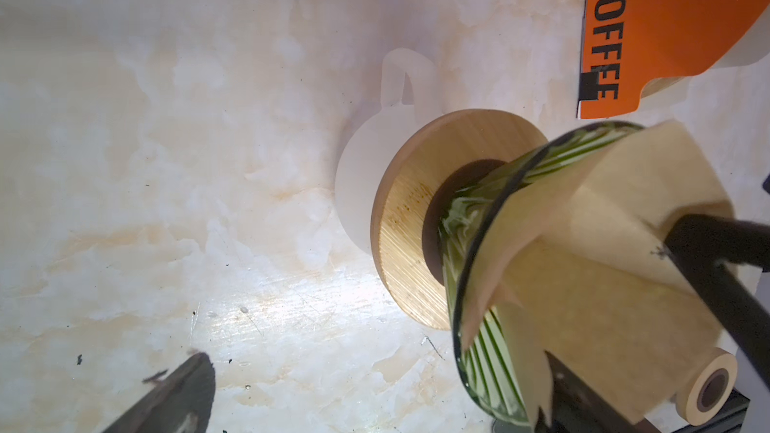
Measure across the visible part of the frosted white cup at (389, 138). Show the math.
Actual size ~ 12.9 cm
Edges: (347, 234), (425, 57)
Apparent size = sqrt((425 - 347)**2 + (234 - 57)**2) = 193 px
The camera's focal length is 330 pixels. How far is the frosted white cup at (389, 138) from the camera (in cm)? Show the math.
Depth = focal length * actual size / apparent size = 330 * 12.9 / 193 = 22.1 cm
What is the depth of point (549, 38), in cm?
25.6
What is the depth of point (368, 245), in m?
0.244
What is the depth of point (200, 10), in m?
0.179
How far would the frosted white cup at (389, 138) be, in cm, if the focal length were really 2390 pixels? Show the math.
Depth = focal length * actual size / apparent size = 2390 * 12.9 / 193 = 159.7 cm
